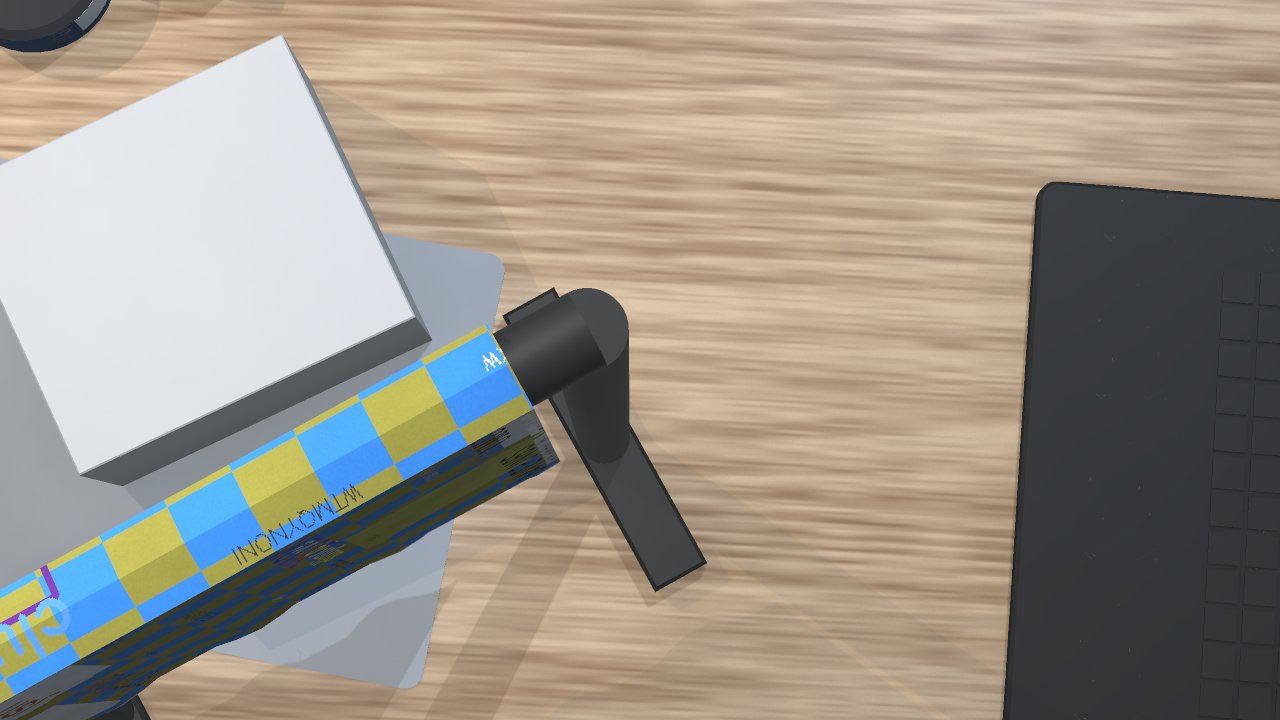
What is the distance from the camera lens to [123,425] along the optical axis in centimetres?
108.9

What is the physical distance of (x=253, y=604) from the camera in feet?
2.62

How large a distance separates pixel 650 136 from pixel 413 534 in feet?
1.31

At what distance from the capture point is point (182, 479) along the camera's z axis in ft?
3.88

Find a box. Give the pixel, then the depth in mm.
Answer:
(195, 266), 1098 mm

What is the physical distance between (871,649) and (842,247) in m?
0.21

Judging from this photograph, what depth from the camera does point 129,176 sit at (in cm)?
110.2

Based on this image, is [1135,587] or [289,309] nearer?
[289,309]

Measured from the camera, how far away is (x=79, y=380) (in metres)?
1.09

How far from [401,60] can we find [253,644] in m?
0.31

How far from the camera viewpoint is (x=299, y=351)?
1093 millimetres

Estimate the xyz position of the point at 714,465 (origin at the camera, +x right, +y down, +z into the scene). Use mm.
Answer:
(38, 54, 1185)

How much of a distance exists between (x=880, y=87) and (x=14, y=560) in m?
0.51

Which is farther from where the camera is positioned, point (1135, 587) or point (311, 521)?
point (1135, 587)

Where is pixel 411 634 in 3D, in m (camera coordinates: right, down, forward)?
(-0.115, 0.139, 1.174)

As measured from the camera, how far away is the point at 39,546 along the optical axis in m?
1.18

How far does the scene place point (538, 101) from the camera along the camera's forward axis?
47.43 inches

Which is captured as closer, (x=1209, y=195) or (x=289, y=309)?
(x=289, y=309)
